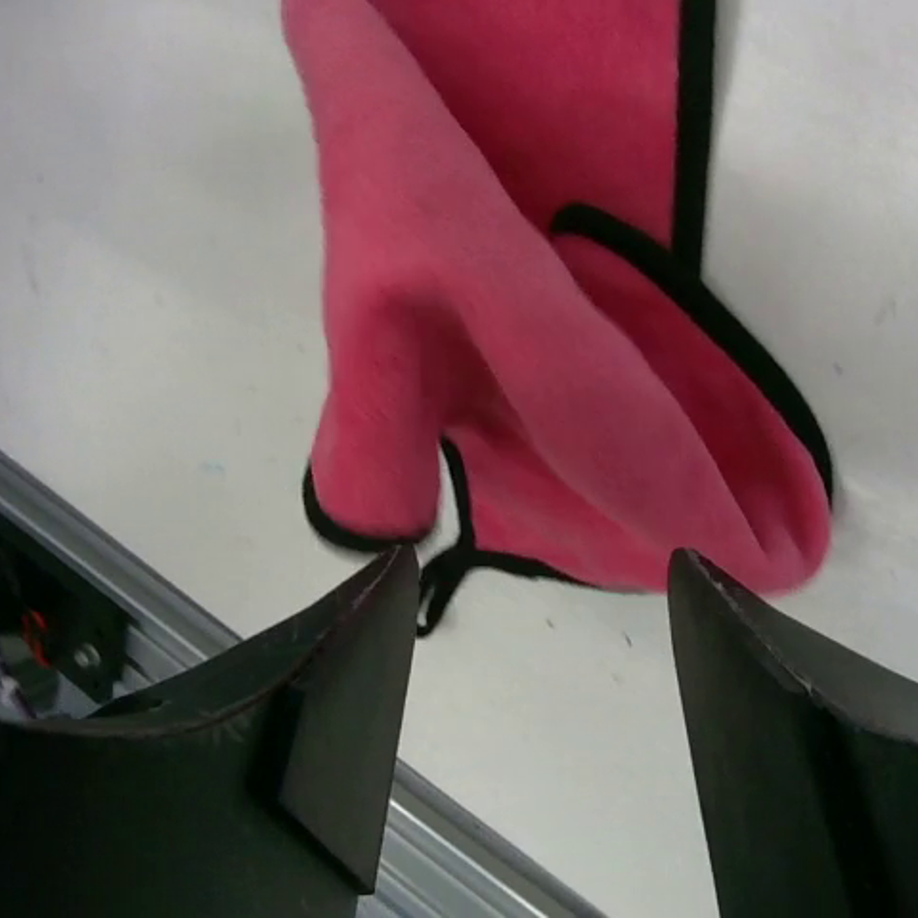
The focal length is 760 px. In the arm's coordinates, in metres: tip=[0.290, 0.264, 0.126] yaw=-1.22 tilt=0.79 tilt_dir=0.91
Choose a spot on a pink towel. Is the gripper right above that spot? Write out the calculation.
Pink towel: pixel (526, 324)
Where the gripper would land: (638, 500)
Offset right in the image ≈ -0.024 m
Offset up in the image ≈ 0.045 m
Image right, in the arm's axes = (cos(yaw), sin(yaw)) = (cos(-1.22), sin(-1.22)) = (0.344, -0.939)
Image up, in the arm's axes = (-sin(yaw), cos(yaw)) = (0.939, 0.344)
Move = offset right × image right + offset up × image up = -0.024 × (0.344, -0.939) + 0.045 × (0.939, 0.344) = (0.034, 0.038) m
New position = tip + move = (0.290, 0.264) + (0.034, 0.038) = (0.324, 0.302) m
Distance to move = √(0.034² + 0.038²) = 0.051 m
Lined up (within 0.02 m)? 0.051 ≥ 0.02, so no
